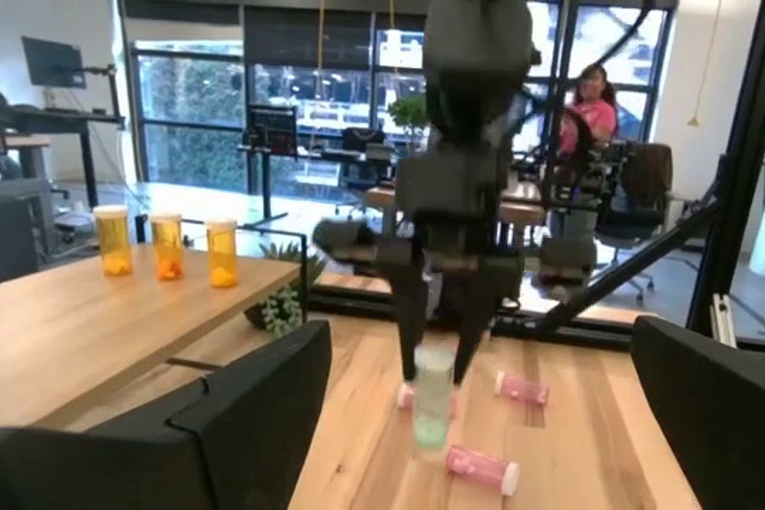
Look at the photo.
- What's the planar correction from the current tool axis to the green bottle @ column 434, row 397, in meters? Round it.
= 0.01 left, 0.12 down
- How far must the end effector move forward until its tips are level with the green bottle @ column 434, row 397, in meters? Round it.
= 0.14
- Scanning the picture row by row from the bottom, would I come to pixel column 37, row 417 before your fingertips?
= yes
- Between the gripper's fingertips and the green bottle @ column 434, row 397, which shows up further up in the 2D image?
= the gripper's fingertips
